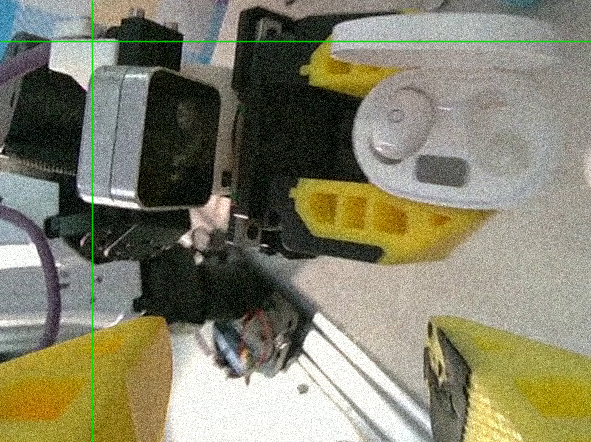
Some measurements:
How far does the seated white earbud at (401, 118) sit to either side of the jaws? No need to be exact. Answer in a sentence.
The sideways correction needed to align the end effector with the seated white earbud at (401, 118) is 3 centimetres to the right.
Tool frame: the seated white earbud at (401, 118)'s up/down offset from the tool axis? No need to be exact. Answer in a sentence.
Viewed through the wrist-mounted camera, the seated white earbud at (401, 118) is displaced vertically from the gripper's boresight by 1 centimetre up.
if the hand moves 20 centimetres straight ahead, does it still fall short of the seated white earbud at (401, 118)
No
